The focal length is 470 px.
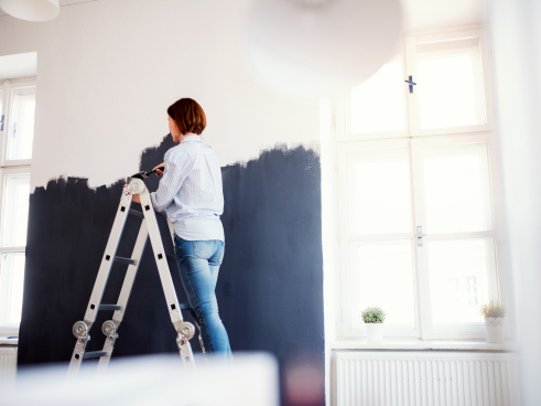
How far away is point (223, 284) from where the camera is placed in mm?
2500

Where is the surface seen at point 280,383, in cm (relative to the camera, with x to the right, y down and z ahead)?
(5, 89, 234)

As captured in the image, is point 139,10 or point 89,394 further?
point 139,10

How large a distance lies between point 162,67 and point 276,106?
743 mm

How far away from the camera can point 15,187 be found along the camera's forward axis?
3.32 metres

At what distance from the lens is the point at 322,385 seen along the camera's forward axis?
2.31 metres

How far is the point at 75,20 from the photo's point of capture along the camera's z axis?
297 cm

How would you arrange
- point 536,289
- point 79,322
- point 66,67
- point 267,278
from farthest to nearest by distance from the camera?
point 66,67 → point 267,278 → point 79,322 → point 536,289

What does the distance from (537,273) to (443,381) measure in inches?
82.8

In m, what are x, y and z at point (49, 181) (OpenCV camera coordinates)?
(-1.34, -0.13, 2.83)

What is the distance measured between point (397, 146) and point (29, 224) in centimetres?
224

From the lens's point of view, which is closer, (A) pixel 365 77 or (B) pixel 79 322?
(B) pixel 79 322

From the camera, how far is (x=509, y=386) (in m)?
2.28

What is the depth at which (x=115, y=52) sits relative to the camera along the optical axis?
2.87 m

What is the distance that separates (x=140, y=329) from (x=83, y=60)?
5.48 ft

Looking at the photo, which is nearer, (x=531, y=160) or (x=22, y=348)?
(x=531, y=160)

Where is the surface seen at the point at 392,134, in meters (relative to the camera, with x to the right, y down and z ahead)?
(0.71, -0.40, 2.78)

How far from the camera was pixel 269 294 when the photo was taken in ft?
8.03

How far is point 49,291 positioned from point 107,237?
48 cm

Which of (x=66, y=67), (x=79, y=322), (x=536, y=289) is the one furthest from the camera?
(x=66, y=67)

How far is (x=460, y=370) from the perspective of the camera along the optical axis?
235 centimetres

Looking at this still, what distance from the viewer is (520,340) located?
1.71ft

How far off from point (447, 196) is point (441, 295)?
1.83 feet
